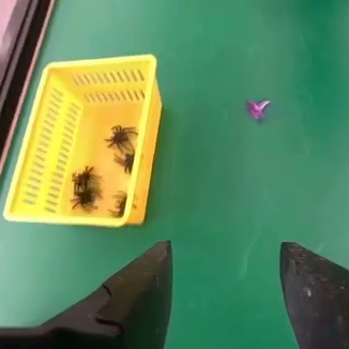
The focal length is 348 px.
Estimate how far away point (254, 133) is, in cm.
31.6
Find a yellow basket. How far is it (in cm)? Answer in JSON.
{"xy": [88, 139], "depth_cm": 35.3}
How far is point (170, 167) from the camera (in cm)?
32.6
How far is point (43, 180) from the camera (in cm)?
32.0
